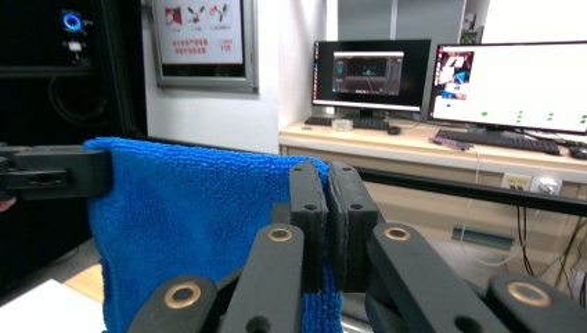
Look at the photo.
the surface at column 247, row 90 depth from viewpoint (m): 1.5
farther from lens, the towel at column 193, row 222 or the surface at column 490, row 132: surface at column 490, row 132
the surface at column 355, row 100 vs the surface at column 126, row 279 nearer camera: surface at column 126, row 279
the surface at column 154, row 255 vs the surface at column 432, row 142 nearer: surface at column 154, row 255
